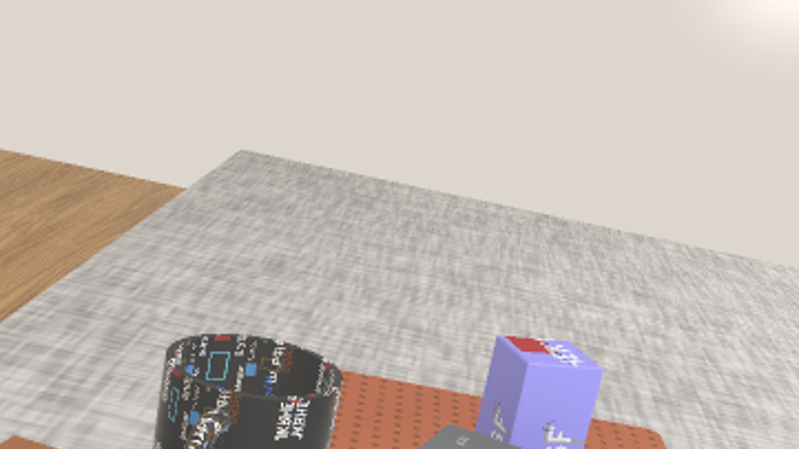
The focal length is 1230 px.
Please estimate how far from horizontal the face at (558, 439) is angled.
90 degrees

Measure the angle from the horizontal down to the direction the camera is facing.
13 degrees

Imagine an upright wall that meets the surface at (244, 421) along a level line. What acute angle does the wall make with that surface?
0 degrees

